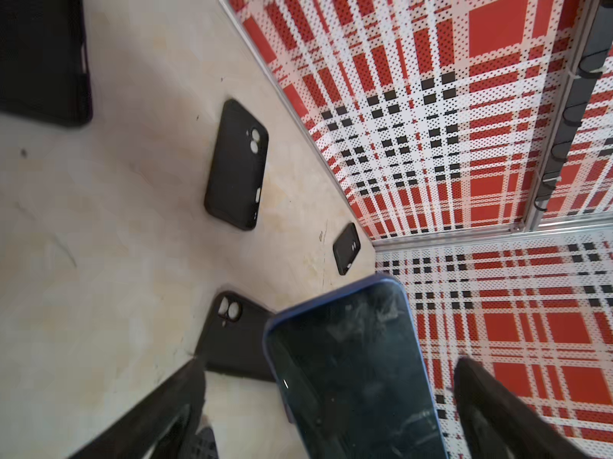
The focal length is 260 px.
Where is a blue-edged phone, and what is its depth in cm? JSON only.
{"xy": [341, 346], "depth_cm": 12.3}
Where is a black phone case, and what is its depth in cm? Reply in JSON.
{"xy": [236, 171], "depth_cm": 32.7}
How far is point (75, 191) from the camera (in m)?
0.18
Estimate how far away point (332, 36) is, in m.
0.43
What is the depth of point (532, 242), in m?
0.75
